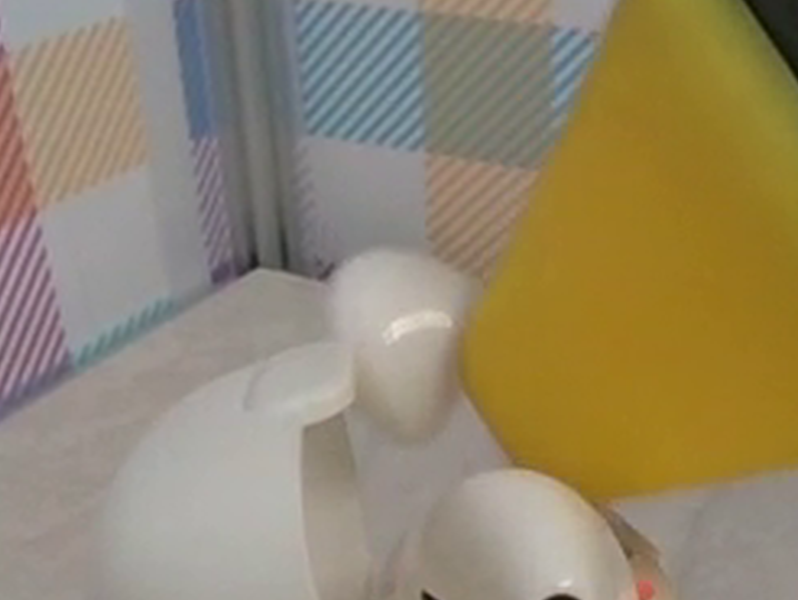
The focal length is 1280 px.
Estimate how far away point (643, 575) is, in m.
0.077
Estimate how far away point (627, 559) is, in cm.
7.7
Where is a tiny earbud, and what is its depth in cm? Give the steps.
Pixel: (397, 303)
Opposite edges: (400, 251), (400, 439)
Apparent size = 439 - 251 = 188 px
Physical size ≈ 1.4 cm
Distance = focal length × physical size / apparent size = 1280 × 1.4 / 188 = 9.5 cm
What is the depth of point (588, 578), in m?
0.071
